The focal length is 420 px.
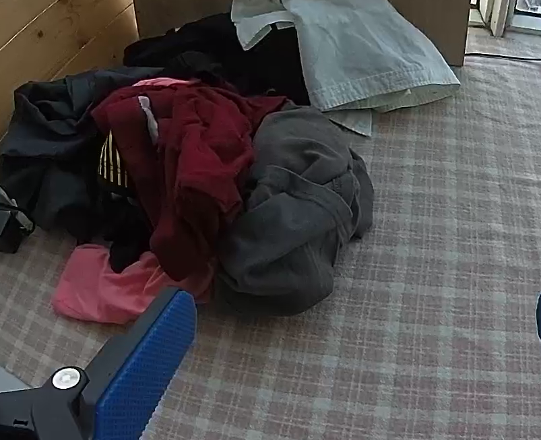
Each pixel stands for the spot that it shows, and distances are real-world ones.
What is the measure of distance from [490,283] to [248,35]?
1.197ft

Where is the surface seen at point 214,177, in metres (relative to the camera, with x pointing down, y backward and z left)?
(-0.028, -0.278, 0.038)

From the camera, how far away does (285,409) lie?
0.980 ft

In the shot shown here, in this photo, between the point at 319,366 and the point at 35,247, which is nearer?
the point at 319,366

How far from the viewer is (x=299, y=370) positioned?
0.315 m

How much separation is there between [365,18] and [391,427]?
41.7 cm

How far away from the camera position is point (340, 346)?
1.050 feet

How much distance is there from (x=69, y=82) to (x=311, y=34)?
282 mm

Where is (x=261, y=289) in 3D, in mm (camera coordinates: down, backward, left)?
(50, -299, 8)

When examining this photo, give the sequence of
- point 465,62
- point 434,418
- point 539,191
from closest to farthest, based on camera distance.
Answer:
1. point 434,418
2. point 539,191
3. point 465,62

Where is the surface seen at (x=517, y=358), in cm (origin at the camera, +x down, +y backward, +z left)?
(11.9, -27.6, -18.9)

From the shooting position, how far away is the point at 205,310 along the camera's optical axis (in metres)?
0.361

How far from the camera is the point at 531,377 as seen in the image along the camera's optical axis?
0.865ft

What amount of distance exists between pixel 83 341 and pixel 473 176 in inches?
16.84

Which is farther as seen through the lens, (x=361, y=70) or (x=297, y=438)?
(x=361, y=70)

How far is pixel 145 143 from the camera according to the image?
12.62 inches

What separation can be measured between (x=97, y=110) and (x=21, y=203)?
16.9 cm

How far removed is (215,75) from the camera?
1.345ft

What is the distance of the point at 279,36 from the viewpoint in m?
0.436

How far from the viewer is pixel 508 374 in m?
0.271

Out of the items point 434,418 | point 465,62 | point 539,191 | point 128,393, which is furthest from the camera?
point 465,62

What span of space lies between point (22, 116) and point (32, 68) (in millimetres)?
119

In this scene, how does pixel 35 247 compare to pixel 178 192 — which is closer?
pixel 178 192
